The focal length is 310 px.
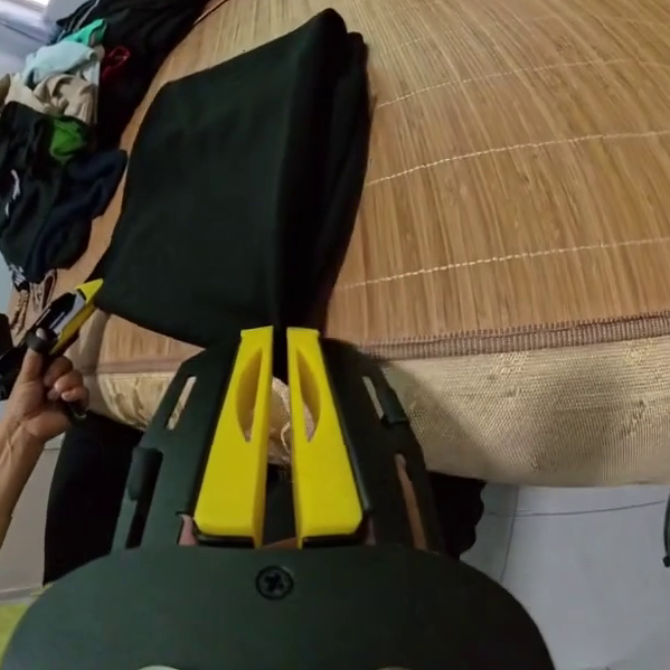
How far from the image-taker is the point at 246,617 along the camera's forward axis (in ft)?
0.119

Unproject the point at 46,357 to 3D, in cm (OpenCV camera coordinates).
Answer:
(-28.5, 2.0, 22.4)

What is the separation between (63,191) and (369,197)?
1.953 ft

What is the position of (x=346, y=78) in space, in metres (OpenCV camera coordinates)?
(0.015, -0.180, 0.181)

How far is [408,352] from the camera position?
0.151 m

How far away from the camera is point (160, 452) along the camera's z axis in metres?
0.067

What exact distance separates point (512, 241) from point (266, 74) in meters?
0.224

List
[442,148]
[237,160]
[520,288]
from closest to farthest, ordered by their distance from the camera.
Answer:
[520,288] < [442,148] < [237,160]

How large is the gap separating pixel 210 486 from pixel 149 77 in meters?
0.719

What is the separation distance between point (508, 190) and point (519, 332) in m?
0.072

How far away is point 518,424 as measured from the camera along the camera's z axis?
0.420 feet

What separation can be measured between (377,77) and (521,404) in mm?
228

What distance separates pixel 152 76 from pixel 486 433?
74.7cm

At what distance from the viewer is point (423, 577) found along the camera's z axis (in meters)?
0.046

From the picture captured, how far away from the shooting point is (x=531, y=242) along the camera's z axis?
5.17 inches

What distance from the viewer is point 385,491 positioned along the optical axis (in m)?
0.067

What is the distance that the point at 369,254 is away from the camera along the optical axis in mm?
169

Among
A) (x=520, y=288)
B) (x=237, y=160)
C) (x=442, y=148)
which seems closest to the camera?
(x=520, y=288)

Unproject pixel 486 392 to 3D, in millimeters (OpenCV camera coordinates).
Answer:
(69, 25, 134)

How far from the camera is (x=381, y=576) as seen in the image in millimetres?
45

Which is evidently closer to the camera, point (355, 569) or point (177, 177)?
point (355, 569)

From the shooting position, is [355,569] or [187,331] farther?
[187,331]

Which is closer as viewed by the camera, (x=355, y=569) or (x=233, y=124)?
(x=355, y=569)
